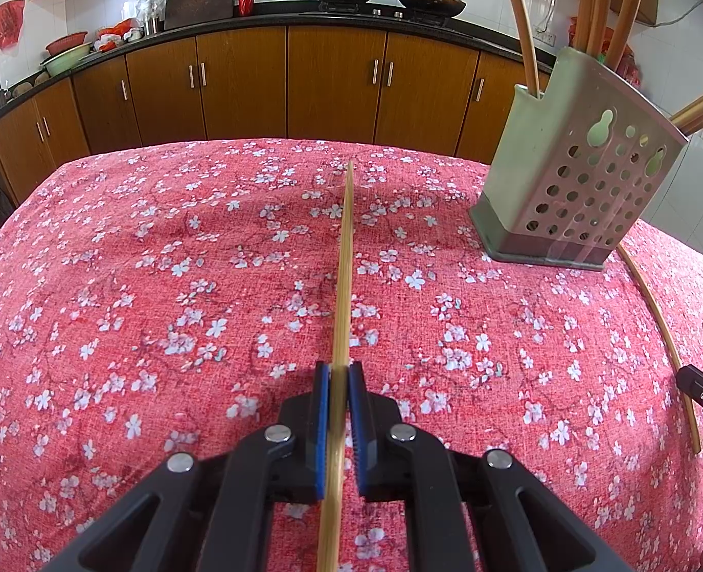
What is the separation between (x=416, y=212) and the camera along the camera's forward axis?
0.213 meters

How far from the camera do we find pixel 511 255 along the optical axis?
7.58 inches

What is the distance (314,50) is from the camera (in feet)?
3.172

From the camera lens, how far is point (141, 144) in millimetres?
1200

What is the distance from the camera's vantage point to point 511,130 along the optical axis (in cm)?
16.0

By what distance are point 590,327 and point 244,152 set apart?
30.5 cm

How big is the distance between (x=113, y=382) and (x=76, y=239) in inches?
5.38

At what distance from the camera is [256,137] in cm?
125.2

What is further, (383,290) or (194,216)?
(194,216)

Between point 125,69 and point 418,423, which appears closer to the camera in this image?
point 418,423

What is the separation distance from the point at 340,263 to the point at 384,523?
0.411ft

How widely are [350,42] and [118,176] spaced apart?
1125mm

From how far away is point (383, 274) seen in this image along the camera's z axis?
0.171 meters

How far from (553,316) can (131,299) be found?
245 millimetres

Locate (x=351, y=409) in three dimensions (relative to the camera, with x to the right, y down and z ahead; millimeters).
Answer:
(0, 39, 94)

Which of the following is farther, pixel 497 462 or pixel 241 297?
pixel 241 297

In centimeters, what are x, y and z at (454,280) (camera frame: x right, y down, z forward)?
(6.0, -0.3, 17.5)

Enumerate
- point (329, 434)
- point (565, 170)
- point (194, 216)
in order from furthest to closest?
point (194, 216), point (565, 170), point (329, 434)

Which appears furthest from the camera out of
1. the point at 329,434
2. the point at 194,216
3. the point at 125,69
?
the point at 125,69

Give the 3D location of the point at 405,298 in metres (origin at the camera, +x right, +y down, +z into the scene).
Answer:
(0.028, 0.006, 0.162)

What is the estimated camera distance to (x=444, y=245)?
0.636 ft

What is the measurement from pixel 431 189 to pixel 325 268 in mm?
122

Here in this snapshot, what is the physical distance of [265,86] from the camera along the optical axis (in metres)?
1.071
